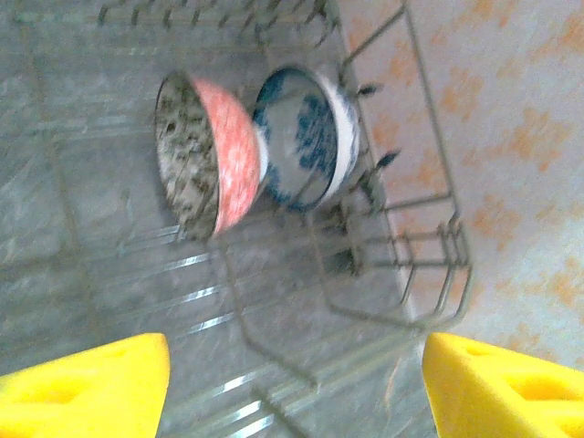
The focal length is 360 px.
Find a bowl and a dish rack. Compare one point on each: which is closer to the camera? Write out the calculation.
Bowl: at (189, 134), depth ≈ 29.7 cm
Dish rack: at (283, 315), depth ≈ 36.2 cm
Compare the depths: 29.7 < 36.2
Closer: bowl
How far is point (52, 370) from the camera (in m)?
0.071
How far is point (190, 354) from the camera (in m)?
0.319
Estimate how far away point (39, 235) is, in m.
0.282
